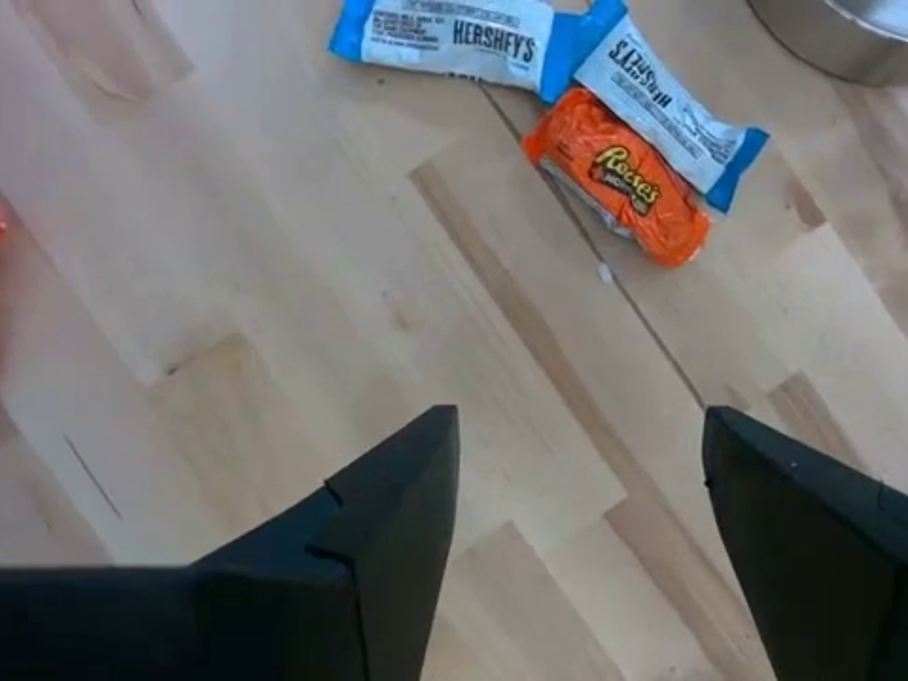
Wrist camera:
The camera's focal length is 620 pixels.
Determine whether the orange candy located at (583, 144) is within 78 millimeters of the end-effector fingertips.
No
